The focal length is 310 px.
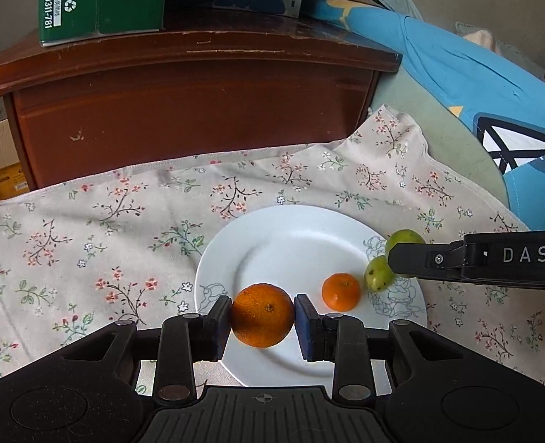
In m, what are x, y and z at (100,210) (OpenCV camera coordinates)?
(-0.176, -0.012, 0.282)

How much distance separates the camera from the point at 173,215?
11.61 inches

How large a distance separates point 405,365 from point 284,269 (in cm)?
19.9

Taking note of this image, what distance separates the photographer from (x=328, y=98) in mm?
371

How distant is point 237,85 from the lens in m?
0.303

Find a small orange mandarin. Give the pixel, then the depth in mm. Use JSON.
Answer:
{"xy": [341, 291], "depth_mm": 236}

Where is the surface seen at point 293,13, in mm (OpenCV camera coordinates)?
(38, -353, 436)

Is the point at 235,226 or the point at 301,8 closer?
the point at 235,226

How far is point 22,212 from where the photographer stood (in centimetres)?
25.1

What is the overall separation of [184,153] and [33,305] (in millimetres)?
229

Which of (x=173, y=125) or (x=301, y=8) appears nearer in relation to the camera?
(x=173, y=125)

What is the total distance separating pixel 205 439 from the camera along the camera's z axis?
44 millimetres

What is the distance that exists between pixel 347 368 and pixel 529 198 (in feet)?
1.013

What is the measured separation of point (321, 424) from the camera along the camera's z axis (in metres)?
0.049

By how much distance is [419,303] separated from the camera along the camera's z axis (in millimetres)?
255

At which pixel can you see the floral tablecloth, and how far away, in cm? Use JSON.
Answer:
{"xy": [57, 240], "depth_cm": 24.5}

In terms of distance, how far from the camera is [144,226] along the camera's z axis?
0.275 meters

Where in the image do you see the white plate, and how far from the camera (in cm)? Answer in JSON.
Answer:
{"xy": [289, 240], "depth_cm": 29.2}

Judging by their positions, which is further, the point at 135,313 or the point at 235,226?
the point at 235,226
